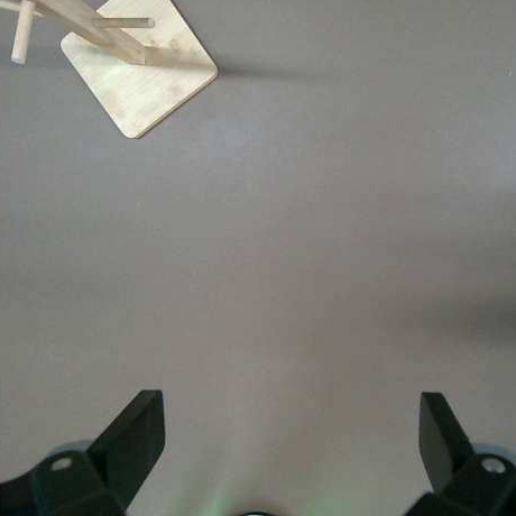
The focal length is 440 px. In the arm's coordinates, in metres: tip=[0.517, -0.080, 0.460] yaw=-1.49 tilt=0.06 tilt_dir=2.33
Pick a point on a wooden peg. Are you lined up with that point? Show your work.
Wooden peg: at (21, 36)
Where the gripper would land: (326, 254)
Gap right in the picture ≈ -0.255 m
Gap up in the picture ≈ 0.228 m
Picture right, in the arm's axes = (cos(yaw), sin(yaw)) = (cos(-1.49), sin(-1.49)) = (0.081, -0.997)
Picture up, in the arm's axes = (-sin(yaw), cos(yaw)) = (0.997, 0.081)
Move = gap right * picture right + gap up * picture up = -0.255 * (0.081, -0.997) + 0.228 * (0.997, 0.081) = (0.207, 0.273) m
Target = tip + move = (0.517, -0.080) + (0.207, 0.273) = (0.724, 0.193) m
Distance to move = sqrt(0.207^2 + 0.273^2) = 0.343 m
Lined up (within 0.02 m)? 0.343 >= 0.02, so no
